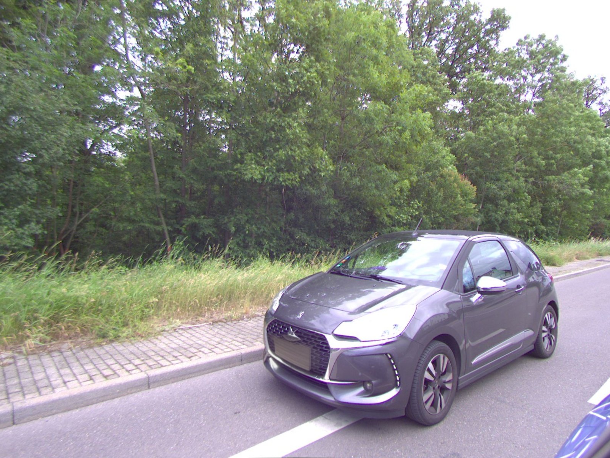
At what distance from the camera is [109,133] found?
35.2ft

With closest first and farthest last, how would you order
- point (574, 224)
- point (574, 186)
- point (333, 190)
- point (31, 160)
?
1. point (31, 160)
2. point (333, 190)
3. point (574, 186)
4. point (574, 224)

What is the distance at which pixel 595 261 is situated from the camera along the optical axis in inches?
632

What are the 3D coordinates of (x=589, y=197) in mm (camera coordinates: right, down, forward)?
(20389, -2153, 27556)

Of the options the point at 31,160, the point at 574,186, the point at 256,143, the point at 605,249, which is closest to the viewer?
the point at 31,160

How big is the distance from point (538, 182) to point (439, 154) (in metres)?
14.5

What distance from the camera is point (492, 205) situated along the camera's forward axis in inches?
919

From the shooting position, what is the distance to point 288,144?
11.9m

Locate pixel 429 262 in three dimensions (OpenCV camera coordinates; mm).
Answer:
(1668, 433, 5136)

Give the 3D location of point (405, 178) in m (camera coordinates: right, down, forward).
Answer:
(4.55, -2.19, 17.21)

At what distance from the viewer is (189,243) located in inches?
520

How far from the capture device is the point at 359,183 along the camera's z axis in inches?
642

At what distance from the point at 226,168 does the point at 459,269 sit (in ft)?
32.6

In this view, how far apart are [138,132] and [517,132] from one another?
21.1 metres

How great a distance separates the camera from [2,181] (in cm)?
768

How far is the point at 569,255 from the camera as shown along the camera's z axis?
56.3ft

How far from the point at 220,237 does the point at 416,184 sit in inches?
387

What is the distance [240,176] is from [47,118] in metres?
5.55

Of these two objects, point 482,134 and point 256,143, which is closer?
point 256,143

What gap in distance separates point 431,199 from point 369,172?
214 inches

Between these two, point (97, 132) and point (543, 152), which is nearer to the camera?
point (97, 132)

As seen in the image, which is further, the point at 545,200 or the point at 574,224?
the point at 574,224

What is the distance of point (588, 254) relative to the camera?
59.8 feet
